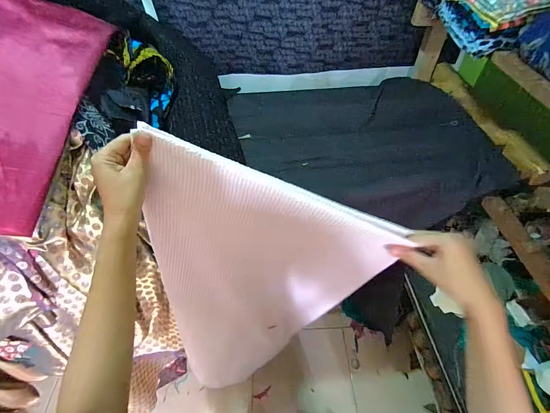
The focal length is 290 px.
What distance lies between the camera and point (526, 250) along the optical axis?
0.58m

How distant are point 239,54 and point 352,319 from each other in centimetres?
115.3

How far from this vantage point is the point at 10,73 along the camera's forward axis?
53.4 centimetres

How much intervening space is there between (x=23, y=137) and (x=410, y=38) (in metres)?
1.11

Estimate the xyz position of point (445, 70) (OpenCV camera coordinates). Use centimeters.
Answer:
(56.8, -45.4, 97.5)

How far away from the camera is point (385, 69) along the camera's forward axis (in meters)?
1.08

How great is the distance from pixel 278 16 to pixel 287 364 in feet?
4.10

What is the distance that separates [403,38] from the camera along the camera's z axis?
996mm

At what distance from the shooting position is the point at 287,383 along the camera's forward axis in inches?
44.42

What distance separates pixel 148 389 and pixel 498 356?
1.06 m

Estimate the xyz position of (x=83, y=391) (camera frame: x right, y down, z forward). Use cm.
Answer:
(-18.5, 17.9, 28.3)

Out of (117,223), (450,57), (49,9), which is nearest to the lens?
(117,223)

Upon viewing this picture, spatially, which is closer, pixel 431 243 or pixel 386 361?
pixel 431 243

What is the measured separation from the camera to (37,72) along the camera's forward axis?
0.56 m

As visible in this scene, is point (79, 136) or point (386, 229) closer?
point (386, 229)

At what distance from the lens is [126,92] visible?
0.69 m

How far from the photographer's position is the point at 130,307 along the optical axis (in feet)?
1.11

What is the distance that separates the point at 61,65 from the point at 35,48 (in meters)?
0.05

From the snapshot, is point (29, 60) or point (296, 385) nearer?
point (29, 60)

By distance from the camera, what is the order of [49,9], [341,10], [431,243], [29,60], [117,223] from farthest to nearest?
[341,10] > [49,9] > [29,60] > [431,243] > [117,223]

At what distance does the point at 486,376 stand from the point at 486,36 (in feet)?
2.17

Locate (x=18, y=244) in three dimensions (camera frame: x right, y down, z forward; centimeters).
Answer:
(-46.3, 6.9, 52.8)

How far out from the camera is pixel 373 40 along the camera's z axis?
99.8cm
